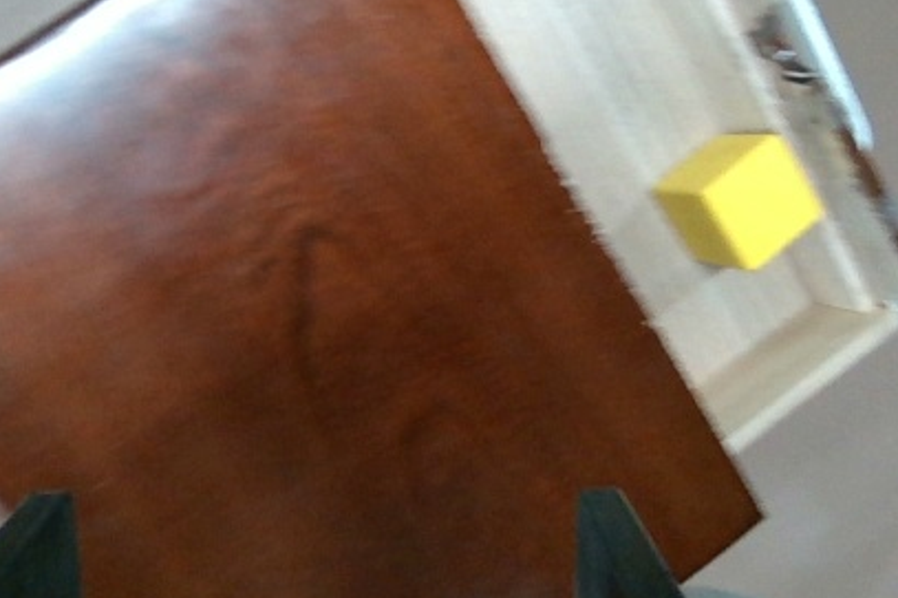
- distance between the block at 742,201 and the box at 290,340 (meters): 0.234
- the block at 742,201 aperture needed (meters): 0.065
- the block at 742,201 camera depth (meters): 0.411
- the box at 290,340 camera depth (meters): 0.334
